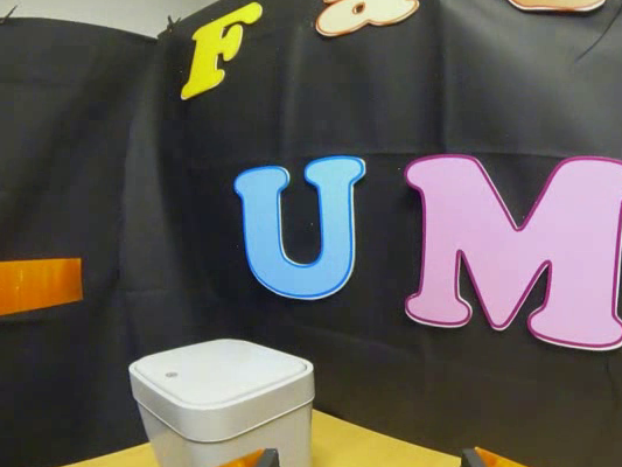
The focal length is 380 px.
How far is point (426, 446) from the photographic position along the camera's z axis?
2.021ft

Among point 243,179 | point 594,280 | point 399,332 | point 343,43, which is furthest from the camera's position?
point 243,179

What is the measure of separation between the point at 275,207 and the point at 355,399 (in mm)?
490

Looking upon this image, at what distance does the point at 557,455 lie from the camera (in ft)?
1.406

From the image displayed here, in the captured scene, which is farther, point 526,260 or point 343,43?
point 343,43

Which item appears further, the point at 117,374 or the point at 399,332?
the point at 117,374

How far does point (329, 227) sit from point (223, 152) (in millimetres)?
379

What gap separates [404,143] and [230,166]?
43.4 centimetres

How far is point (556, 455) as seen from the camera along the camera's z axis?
0.431m

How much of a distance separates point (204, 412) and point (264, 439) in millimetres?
104

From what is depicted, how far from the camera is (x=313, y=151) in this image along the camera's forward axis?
73.5 cm

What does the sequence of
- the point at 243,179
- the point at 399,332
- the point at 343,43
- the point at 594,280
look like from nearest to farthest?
the point at 594,280 → the point at 399,332 → the point at 343,43 → the point at 243,179

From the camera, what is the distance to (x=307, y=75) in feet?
2.465

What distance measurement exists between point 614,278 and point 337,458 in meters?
0.621

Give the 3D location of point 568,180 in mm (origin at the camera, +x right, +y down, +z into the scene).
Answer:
(361, -108, 446)

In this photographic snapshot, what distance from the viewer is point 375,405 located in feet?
2.234

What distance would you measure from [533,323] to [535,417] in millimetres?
192

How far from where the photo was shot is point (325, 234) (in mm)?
718

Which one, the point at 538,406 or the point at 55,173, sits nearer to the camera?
the point at 538,406

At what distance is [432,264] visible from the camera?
58.3 cm

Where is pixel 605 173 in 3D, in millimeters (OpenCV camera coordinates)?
(406, -125, 411)

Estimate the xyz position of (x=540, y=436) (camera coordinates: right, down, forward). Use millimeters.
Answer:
(387, 370, 455)

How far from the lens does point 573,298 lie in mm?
436
